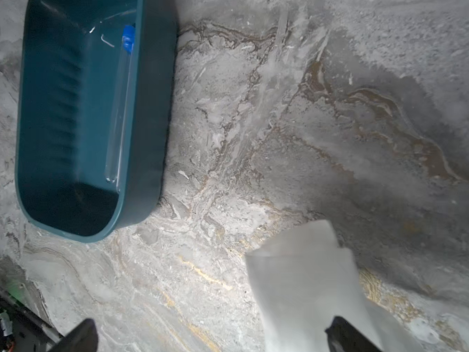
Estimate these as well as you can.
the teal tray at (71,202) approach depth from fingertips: 18.9 centimeters
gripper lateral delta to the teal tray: Left: 17.8 centimeters
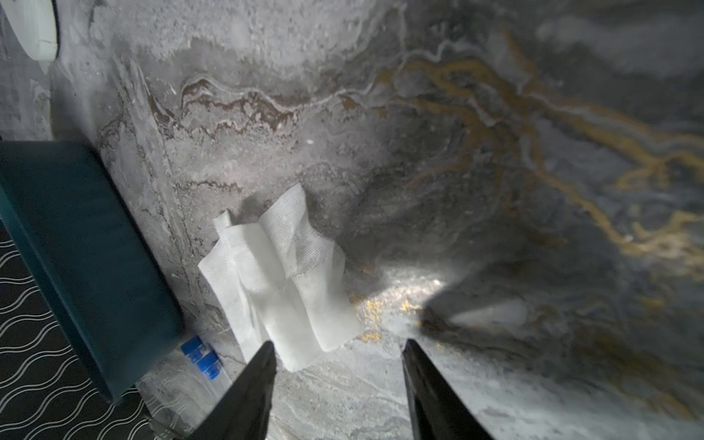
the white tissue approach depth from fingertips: 3.9 centimeters
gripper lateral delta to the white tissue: Left: 3.6 centimeters
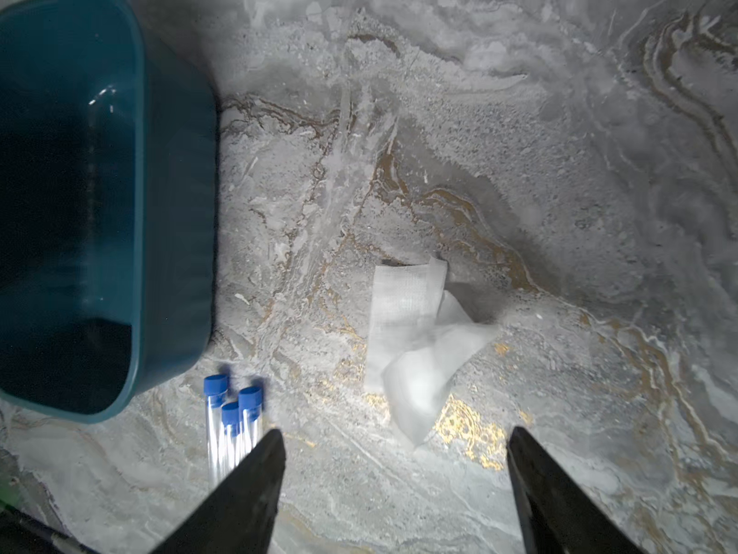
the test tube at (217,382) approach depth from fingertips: 10.8 centimeters
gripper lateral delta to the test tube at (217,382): Left: 13.6 centimeters
